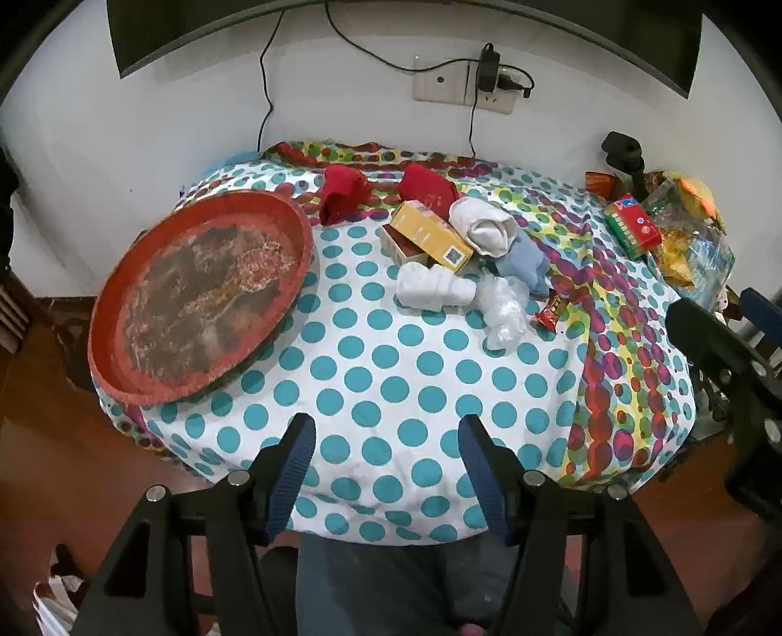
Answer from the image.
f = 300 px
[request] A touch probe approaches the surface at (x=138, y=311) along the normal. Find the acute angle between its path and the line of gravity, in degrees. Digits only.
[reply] 1
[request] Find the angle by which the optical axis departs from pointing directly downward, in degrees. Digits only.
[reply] 34
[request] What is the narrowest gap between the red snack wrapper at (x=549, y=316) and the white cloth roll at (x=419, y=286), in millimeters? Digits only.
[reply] 70
